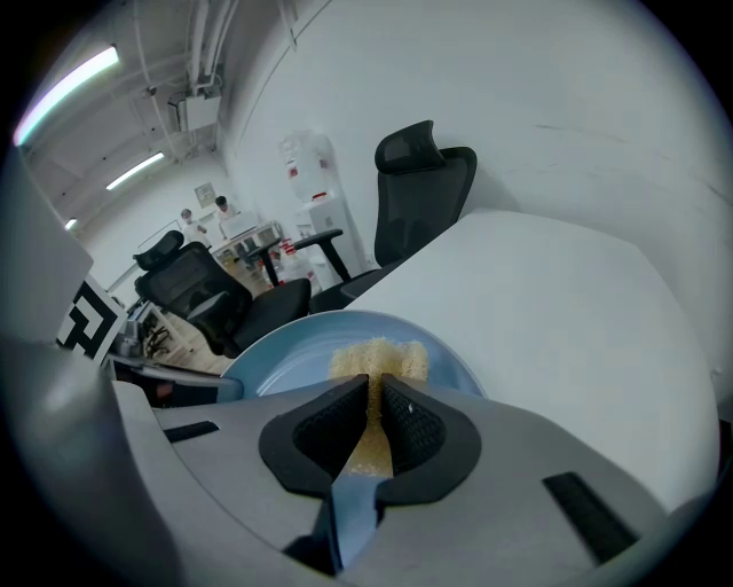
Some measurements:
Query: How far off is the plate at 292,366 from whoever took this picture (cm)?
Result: 17.6cm
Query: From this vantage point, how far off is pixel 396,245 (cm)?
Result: 79.3cm
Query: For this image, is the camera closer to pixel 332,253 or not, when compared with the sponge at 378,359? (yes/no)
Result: No
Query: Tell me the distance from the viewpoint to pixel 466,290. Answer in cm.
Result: 22.5cm
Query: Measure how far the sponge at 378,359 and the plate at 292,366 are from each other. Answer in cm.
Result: 11.8cm
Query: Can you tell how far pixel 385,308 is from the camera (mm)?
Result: 231mm
